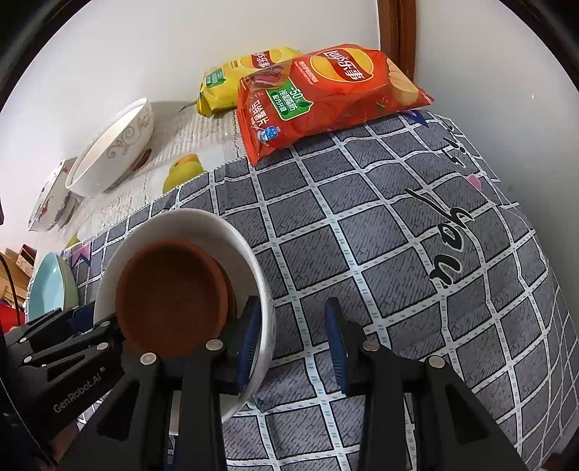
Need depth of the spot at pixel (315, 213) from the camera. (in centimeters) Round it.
16
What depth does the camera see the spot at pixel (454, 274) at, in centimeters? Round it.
11
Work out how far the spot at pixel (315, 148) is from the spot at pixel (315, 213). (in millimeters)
79
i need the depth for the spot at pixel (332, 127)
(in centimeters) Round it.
18
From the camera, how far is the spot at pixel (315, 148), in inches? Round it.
8
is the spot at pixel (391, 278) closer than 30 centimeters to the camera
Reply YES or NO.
YES
